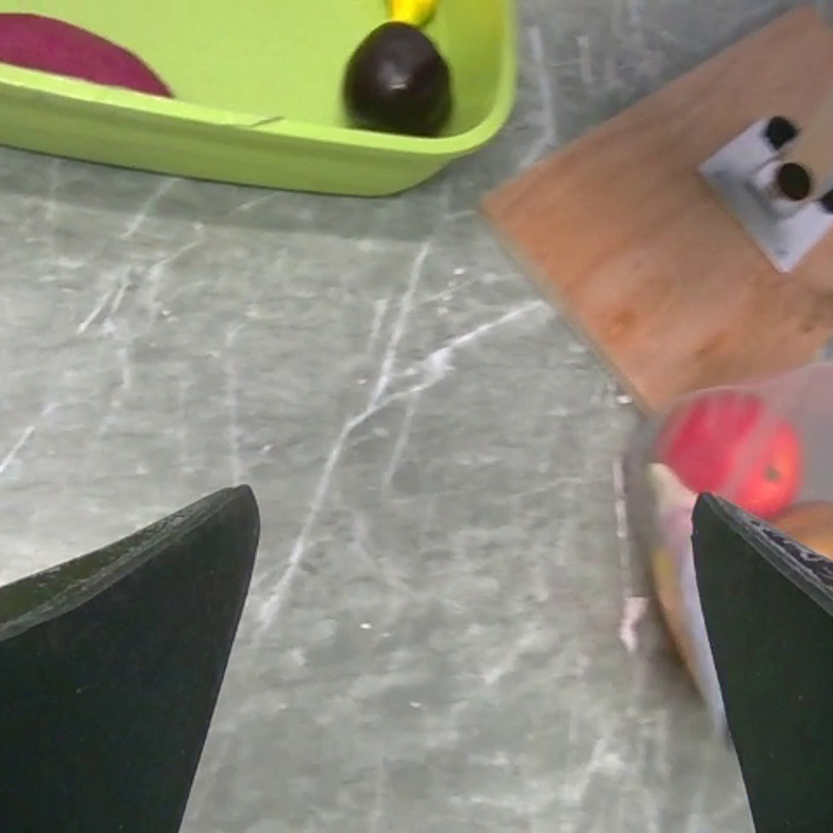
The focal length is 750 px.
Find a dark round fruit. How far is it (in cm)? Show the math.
Location: (396, 77)
Edge pixels: (345, 70), (450, 84)
Apparent size = √((450 − 345)² + (84 − 70)²) = 106 px
True size ≈ 5.7 cm
Depth = focal length × true size ÷ apparent size = 750 × 5.7 ÷ 106 = 40.3 cm
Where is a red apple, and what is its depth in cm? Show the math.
Location: (729, 446)
Edge pixels: (670, 421), (800, 473)
Apparent size = √((800 − 670)² + (473 − 421)²) = 140 px
True size ≈ 7.6 cm
Depth = focal length × true size ÷ apparent size = 750 × 7.6 ÷ 140 = 40.7 cm
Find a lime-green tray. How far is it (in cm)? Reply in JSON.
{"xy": [249, 56], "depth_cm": 42.7}
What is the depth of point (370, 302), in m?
0.413
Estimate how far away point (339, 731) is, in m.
0.340
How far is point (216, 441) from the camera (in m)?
0.357
